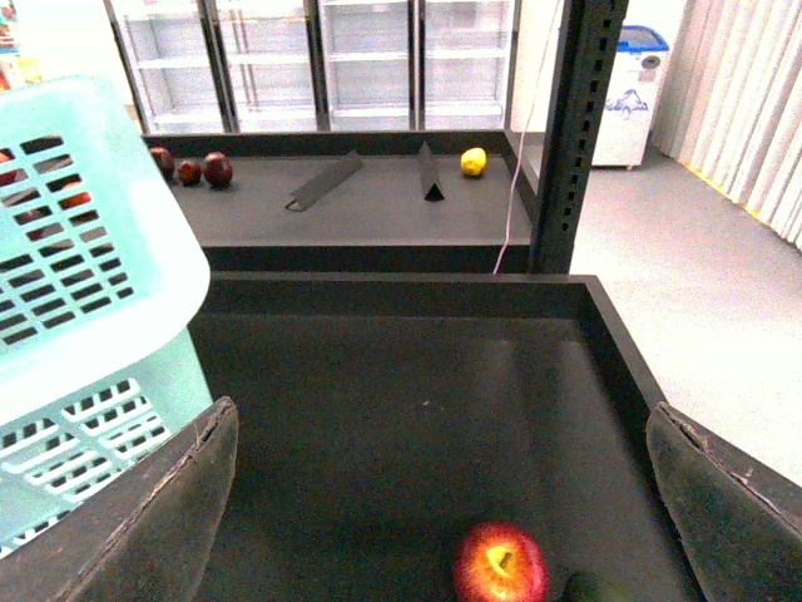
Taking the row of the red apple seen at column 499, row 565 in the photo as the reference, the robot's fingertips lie above it.
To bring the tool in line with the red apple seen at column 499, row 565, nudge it right.
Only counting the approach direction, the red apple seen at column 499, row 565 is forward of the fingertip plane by 176 millimetres.
